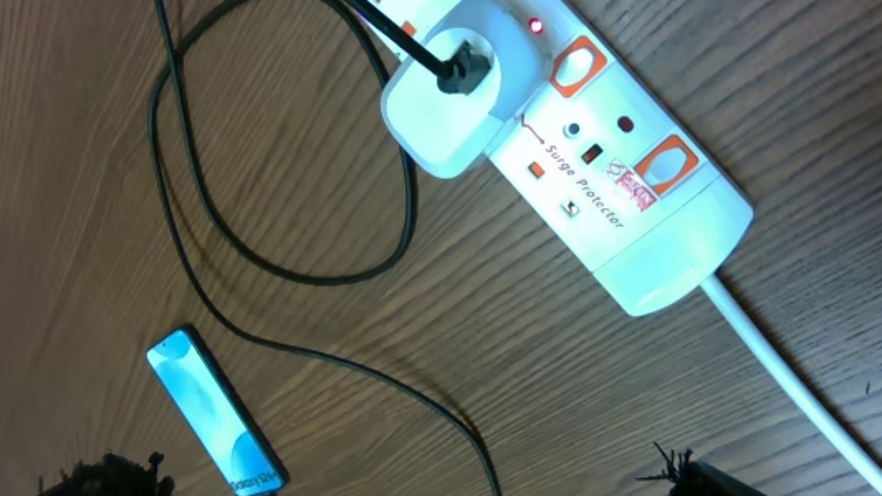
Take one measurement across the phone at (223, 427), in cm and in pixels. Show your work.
Physical span ~ 15.5 cm
Endpoints: (166, 338), (266, 492)
Apparent span = sqrt((266 - 166)**2 + (492 - 338)**2) = 184 px
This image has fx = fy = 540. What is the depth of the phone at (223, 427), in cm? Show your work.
Depth = focal length * physical span / apparent span = 540 * 15.5 / 184 = 45.5 cm
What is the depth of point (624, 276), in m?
0.233
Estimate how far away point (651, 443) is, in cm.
28.8
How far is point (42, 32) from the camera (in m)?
0.395
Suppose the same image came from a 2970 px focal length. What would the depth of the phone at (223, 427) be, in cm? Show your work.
Depth = focal length * physical span / apparent span = 2970 * 15.5 / 184 = 250.2 cm
